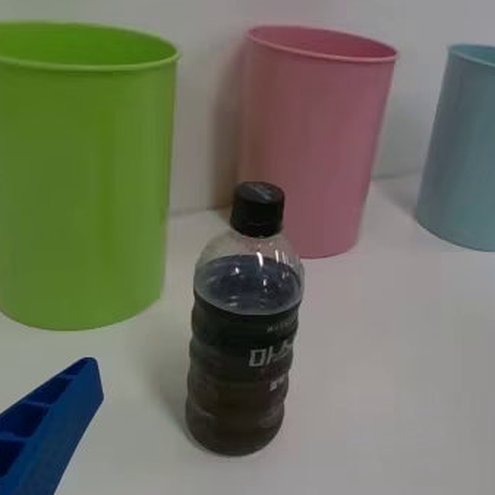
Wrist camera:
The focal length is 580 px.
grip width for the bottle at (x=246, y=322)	2.6 inches
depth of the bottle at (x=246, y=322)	13.2 inches
